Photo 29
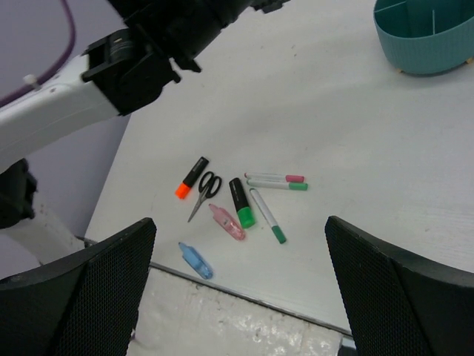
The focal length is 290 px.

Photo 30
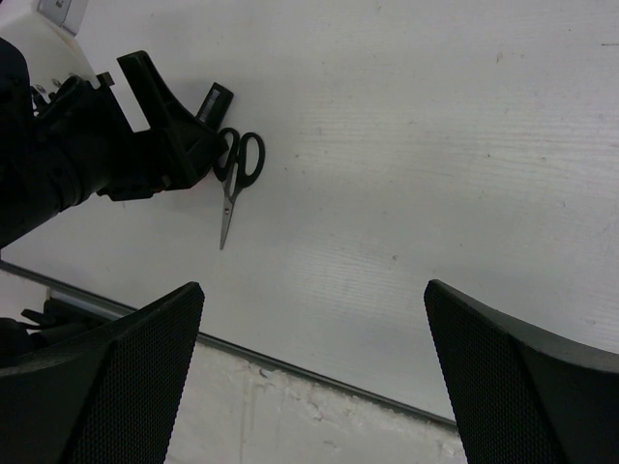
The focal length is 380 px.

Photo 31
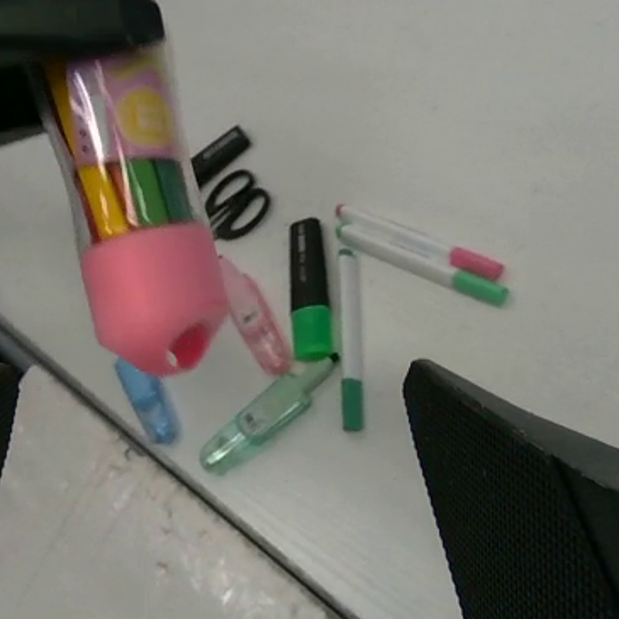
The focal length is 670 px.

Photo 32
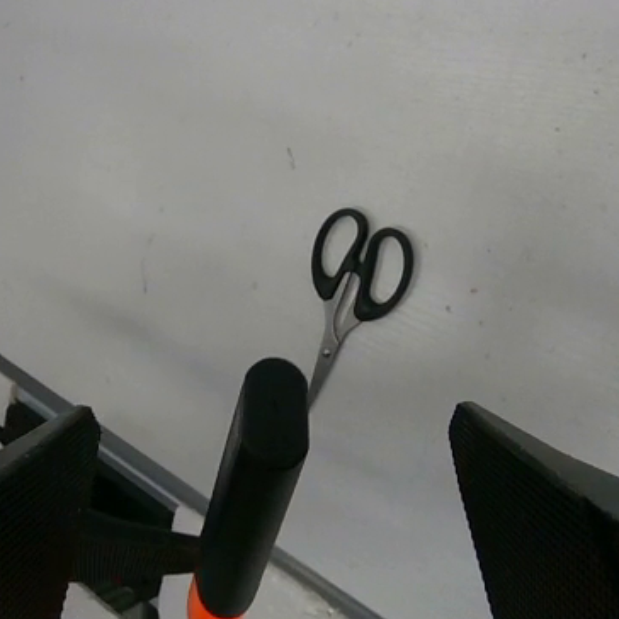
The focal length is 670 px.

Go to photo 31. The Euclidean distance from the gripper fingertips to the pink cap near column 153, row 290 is 0.043 m.
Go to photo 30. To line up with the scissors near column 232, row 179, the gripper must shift left.
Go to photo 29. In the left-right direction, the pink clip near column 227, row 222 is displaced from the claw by 0.029 m left.
